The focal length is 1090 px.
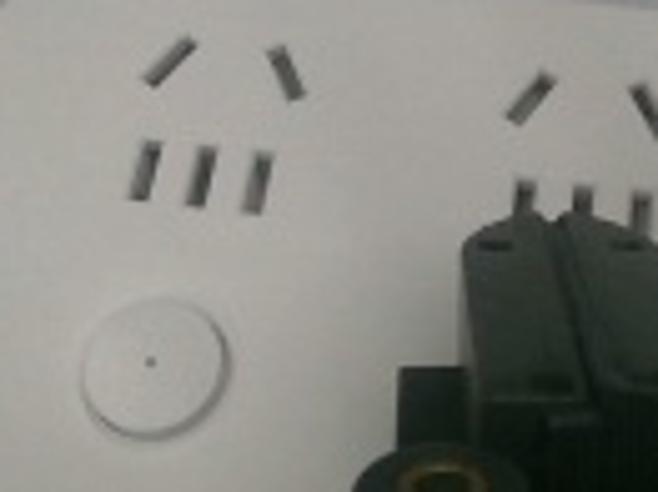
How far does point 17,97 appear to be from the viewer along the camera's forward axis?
130mm

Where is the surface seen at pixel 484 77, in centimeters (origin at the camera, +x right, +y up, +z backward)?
(1.8, 1.9, -12.5)

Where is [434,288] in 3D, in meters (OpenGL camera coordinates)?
(0.011, -0.005, -0.115)

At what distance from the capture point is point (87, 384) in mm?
113

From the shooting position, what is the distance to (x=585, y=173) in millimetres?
119

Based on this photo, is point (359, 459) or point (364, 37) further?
point (364, 37)

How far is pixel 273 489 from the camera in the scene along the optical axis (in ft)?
0.356

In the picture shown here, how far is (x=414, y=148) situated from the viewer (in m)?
0.122

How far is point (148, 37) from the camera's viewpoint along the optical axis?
131 millimetres

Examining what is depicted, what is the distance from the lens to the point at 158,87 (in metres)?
0.129

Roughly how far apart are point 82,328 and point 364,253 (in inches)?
1.20

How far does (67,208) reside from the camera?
4.85 inches

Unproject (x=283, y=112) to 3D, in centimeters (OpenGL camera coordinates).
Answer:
(-0.5, 1.5, -12.6)

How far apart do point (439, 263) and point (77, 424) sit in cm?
4.1

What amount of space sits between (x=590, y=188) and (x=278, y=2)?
44mm

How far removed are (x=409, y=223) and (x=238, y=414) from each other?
0.027m

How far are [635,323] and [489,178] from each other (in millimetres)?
42

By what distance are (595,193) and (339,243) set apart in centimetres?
2.9

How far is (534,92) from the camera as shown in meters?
0.124
